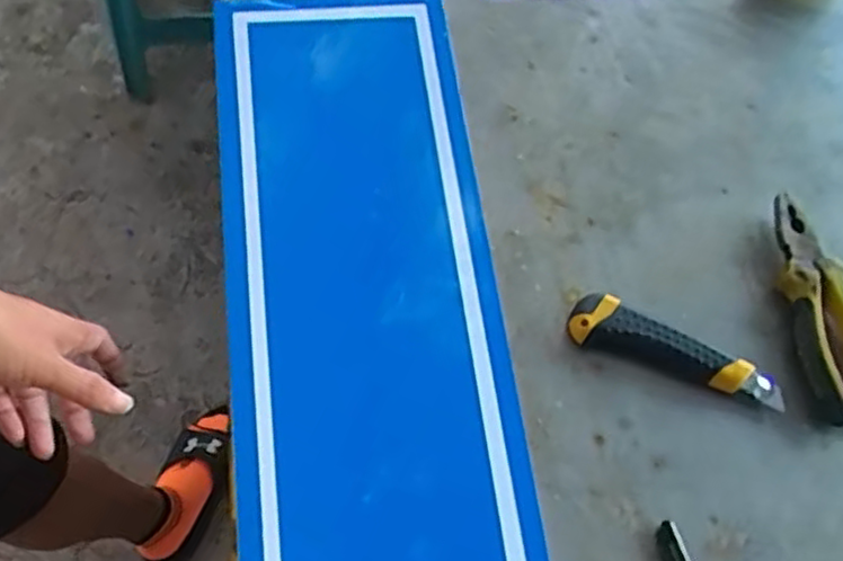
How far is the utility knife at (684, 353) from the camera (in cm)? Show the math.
Opposite edges: (566, 319), (780, 389)
Physical size parallel to the image plane ≈ 16.5 cm
Size in pixels = sqrt((780 - 566)^2 + (389 - 319)^2) = 225 px
Focal length ≈ 770 px
Distance from the camera = focal length * physical size / size in pixels = 770 * 16.5 / 225 = 56.5 cm
